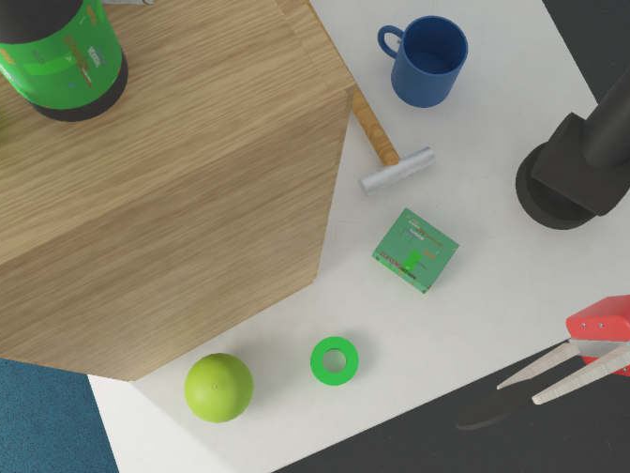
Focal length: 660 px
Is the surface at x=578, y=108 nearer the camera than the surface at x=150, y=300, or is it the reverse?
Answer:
The surface at x=150, y=300.
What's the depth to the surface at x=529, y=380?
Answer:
23.4 in.
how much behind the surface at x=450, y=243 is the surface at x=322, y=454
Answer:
32.4 in.
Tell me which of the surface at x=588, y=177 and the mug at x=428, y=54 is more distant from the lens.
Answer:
The mug at x=428, y=54.
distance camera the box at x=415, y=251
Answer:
34.4 in.
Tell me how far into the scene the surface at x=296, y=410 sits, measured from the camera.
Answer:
33.2 in.
